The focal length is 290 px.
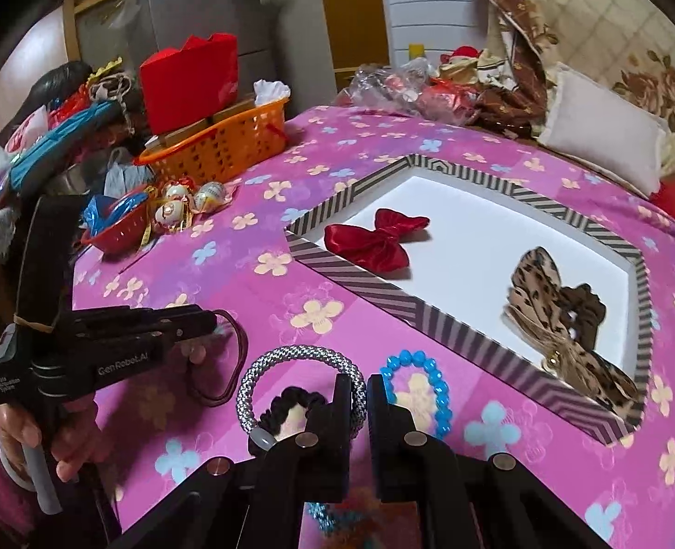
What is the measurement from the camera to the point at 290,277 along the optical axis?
27.2 cm

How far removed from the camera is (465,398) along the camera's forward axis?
0.160 metres

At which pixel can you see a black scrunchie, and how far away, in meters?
(299, 399), 0.174 meters

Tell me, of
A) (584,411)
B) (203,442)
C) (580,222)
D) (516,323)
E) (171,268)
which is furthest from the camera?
(171,268)

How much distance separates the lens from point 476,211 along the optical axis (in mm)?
306

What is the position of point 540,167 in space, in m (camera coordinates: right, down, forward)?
(0.369, -0.215, 0.405)

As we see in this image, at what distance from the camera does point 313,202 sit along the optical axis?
374 millimetres

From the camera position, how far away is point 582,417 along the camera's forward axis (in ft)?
0.370

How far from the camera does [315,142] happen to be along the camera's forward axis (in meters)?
0.582

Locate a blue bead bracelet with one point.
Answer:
(417, 390)

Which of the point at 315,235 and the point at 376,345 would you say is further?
the point at 315,235

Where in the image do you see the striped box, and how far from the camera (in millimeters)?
(373, 283), 207 millimeters

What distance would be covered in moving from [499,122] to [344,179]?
23.86 inches

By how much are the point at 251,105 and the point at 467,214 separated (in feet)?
1.461

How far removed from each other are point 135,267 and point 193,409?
28.3cm

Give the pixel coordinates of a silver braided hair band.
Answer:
(299, 353)

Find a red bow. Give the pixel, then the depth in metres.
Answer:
(378,242), 0.252 metres

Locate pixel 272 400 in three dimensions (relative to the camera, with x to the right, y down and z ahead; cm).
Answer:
(-4.5, 8.5, 17.8)

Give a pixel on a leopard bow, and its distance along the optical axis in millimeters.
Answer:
[554, 307], 160 millimeters

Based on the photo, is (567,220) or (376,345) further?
(567,220)

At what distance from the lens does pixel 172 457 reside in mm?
153

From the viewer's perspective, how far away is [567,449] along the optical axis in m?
0.114

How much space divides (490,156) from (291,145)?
0.413 metres
